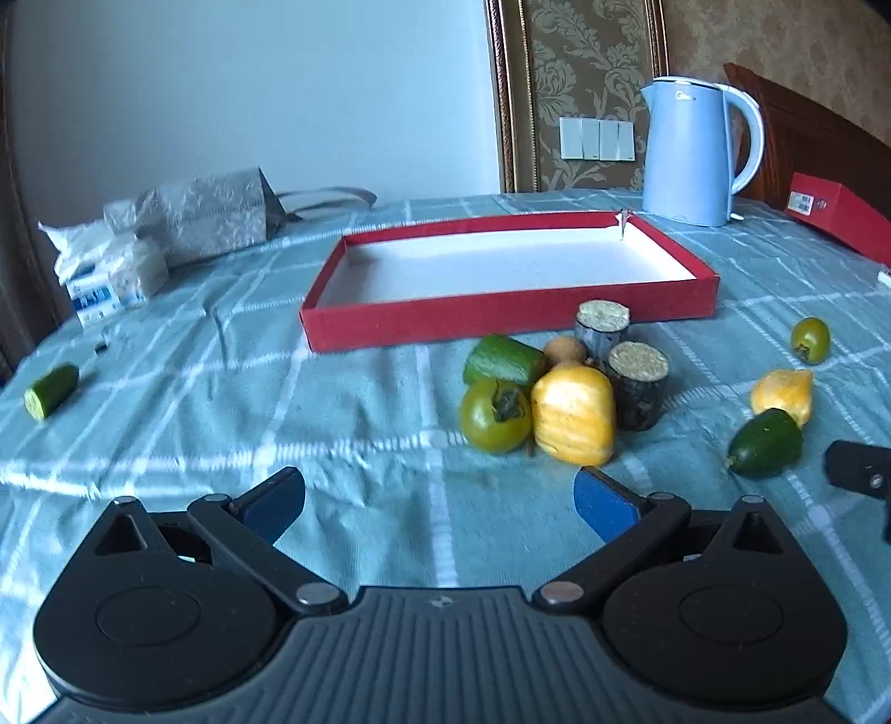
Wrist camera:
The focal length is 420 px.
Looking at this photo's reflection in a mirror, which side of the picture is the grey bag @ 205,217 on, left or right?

Right

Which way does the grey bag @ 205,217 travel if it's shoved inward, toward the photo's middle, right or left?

Right

